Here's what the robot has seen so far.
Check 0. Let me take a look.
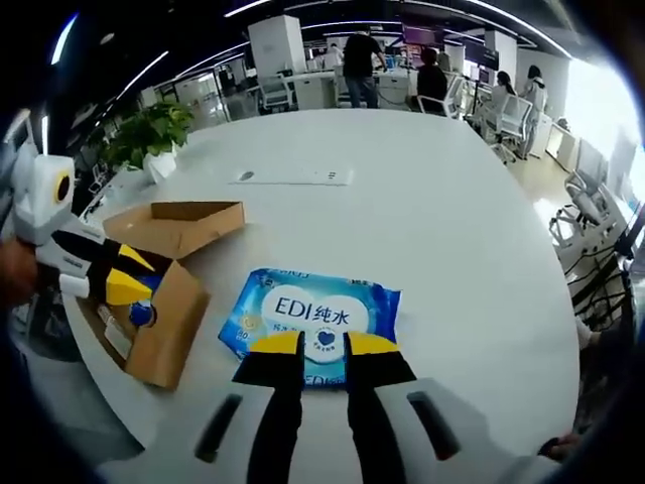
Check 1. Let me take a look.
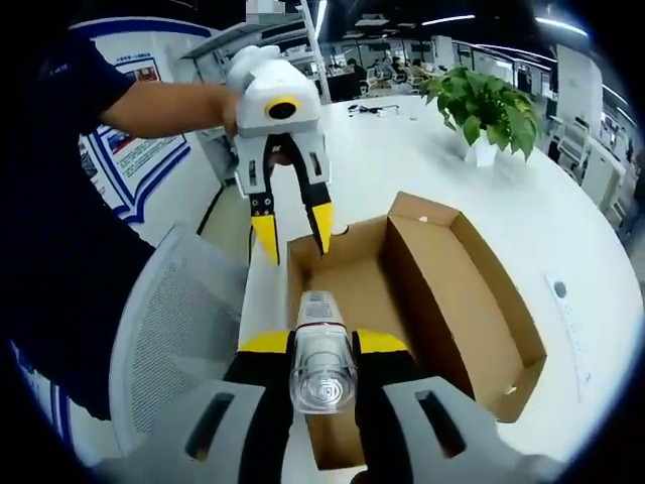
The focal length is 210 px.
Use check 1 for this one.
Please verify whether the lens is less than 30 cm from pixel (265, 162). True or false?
true
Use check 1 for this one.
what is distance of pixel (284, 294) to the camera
~34.3 cm
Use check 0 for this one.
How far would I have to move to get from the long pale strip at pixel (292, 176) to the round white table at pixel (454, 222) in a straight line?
~33.6 cm
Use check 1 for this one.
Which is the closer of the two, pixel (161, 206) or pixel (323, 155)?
pixel (323, 155)
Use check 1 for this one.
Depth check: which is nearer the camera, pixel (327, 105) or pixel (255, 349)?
pixel (255, 349)
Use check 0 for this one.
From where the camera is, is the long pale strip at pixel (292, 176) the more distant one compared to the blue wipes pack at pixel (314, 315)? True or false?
true
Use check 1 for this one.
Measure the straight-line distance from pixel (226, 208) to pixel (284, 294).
~201.6 cm
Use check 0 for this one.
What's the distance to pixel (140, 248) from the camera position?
~23.0 cm
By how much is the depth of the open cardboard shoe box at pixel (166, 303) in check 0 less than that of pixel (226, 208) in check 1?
188.3 cm
